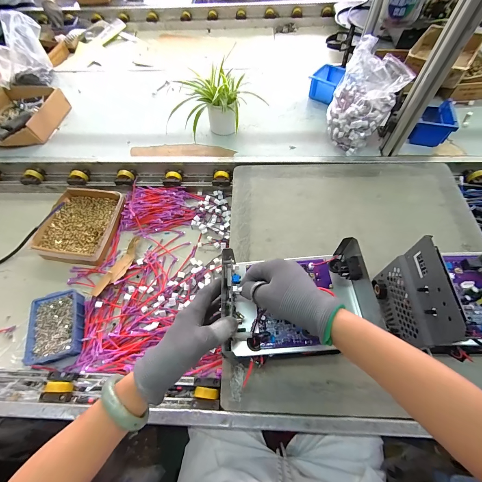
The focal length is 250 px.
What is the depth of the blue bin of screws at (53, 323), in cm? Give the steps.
Opposite edges: (53, 293), (53, 363)
Physical size ≈ 16.1 cm
Size in pixels = 363 − 293 = 70 px
Distance from the camera = focal length × physical size ÷ size in pixels = 250 × 16.1 ÷ 70 = 57.5 cm
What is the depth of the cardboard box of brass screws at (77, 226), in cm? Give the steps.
Opposite edges: (31, 247), (123, 195)
Physical size ≈ 30.5 cm
Size in pixels = √((123 − 31)² + (247 − 195)²) = 106 px
Distance from the camera = focal length × physical size ÷ size in pixels = 250 × 30.5 ÷ 106 = 71.9 cm
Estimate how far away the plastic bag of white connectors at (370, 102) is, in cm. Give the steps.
Opposite edges: (391, 54), (332, 141)
Physical size ≈ 28.6 cm
Size in pixels = √((391 − 332)² + (141 − 54)²) = 105 px
Distance from the camera = focal length × physical size ÷ size in pixels = 250 × 28.6 ÷ 105 = 68.1 cm
